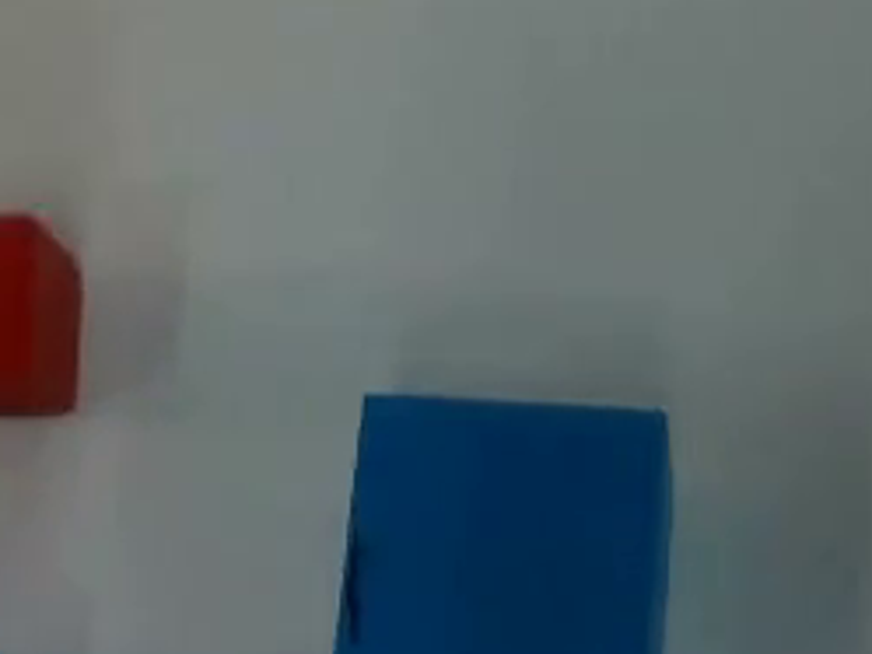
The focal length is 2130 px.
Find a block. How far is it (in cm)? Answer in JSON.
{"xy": [509, 522], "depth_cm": 33.0}
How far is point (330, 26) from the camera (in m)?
0.42
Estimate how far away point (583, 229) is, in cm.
40.1
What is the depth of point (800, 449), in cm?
38.5
